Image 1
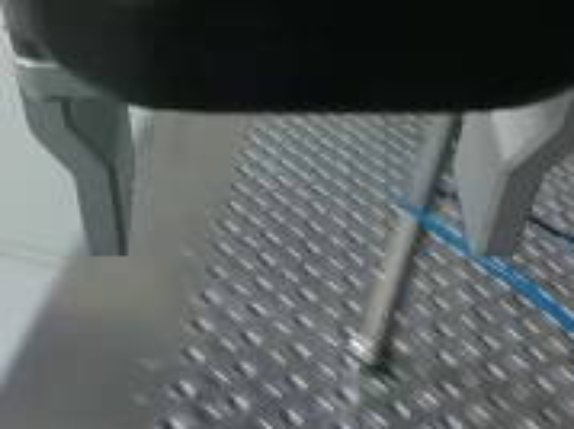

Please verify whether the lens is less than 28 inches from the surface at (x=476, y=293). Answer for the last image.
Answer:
yes
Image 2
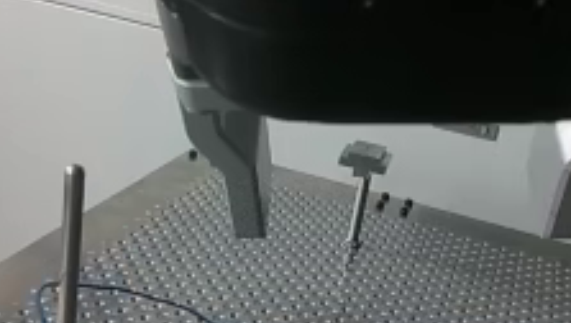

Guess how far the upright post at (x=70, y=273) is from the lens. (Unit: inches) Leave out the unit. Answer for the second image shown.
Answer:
20.2
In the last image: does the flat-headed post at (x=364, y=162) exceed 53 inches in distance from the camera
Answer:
no
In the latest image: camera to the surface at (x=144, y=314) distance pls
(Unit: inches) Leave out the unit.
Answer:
24.9
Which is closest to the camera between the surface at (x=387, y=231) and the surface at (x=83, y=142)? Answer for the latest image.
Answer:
surface at (x=387, y=231)
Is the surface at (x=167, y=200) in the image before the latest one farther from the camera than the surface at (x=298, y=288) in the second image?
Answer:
no
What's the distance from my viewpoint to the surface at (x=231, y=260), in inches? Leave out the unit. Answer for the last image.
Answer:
28.9
